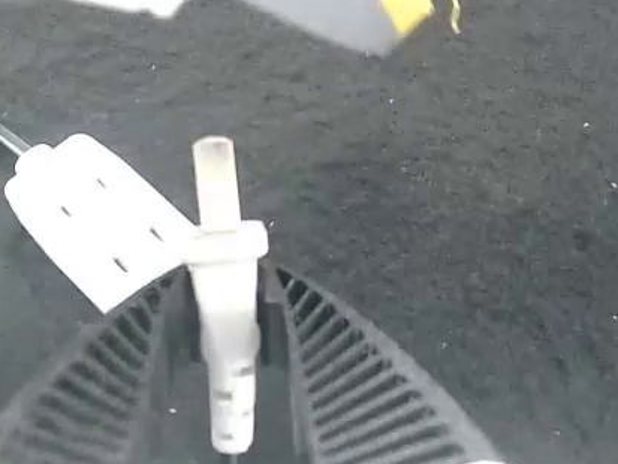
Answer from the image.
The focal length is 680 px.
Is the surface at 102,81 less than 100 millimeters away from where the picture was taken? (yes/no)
no
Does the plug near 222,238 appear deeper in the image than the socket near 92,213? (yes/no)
no
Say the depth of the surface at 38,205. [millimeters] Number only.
169
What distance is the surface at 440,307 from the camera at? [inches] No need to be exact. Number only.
8
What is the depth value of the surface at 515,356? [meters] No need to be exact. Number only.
0.20
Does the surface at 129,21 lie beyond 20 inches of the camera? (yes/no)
no
